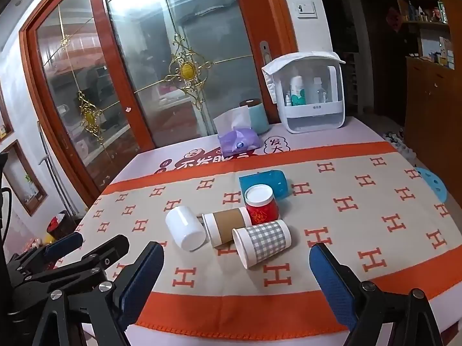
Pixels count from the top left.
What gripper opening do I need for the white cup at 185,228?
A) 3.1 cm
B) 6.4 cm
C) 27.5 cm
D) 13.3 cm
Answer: B)
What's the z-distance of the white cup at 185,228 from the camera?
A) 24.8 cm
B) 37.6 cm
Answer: B)
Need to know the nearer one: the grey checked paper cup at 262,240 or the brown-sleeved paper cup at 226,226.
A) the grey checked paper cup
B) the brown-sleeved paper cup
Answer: A)
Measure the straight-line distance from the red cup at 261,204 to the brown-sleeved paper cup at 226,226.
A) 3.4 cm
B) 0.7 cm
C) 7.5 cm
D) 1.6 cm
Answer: C)
